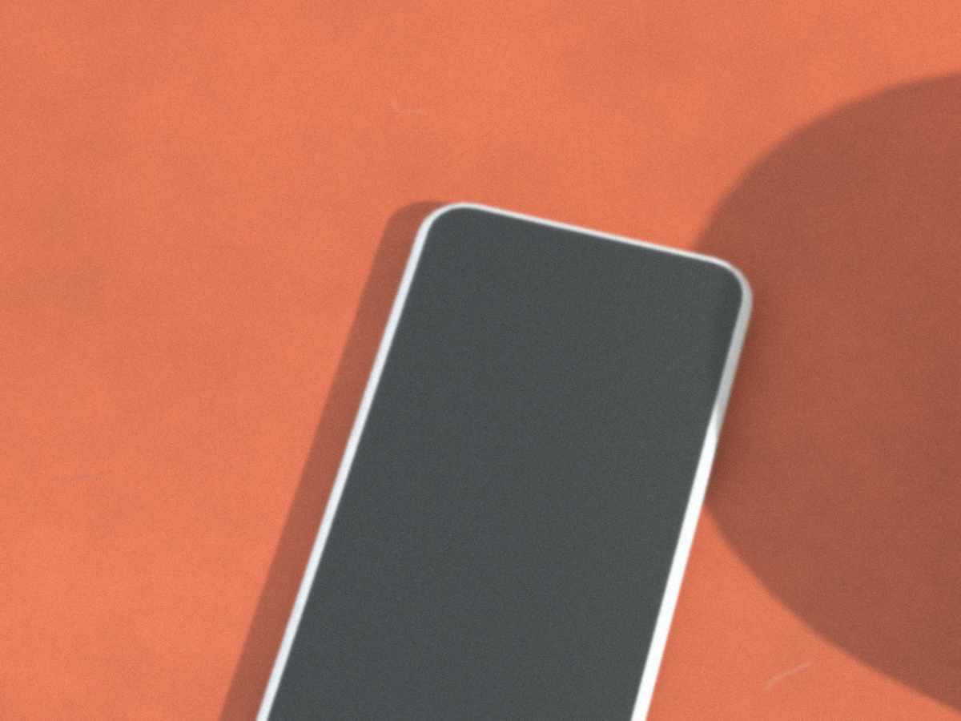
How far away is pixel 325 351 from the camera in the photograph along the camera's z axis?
0.716 metres

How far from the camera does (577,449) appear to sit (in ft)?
2.280

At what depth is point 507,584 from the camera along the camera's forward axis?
0.678 meters

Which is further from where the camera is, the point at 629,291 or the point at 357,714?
the point at 629,291

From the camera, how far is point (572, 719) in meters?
0.662

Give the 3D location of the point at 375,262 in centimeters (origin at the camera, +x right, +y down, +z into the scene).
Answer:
(-2.3, -2.1, 72.9)

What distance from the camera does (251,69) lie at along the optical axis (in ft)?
2.481

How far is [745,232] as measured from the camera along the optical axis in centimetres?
73.5

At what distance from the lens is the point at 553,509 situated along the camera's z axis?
2.255 ft

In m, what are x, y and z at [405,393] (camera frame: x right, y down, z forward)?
(-0.016, 0.007, 0.701)

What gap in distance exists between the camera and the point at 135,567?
68.7 centimetres

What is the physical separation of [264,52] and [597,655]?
6.75 inches

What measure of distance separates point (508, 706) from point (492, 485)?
0.165ft

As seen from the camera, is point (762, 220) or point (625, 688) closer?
point (625, 688)

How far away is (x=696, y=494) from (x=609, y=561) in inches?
0.96

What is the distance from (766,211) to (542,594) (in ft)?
0.369

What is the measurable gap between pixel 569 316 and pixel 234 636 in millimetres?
100

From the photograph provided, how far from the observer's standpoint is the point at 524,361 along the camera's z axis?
2.317 feet

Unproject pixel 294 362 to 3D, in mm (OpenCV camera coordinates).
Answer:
(-39, 0, 715)

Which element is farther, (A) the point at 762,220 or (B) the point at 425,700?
(A) the point at 762,220

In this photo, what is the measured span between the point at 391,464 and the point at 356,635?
40 mm
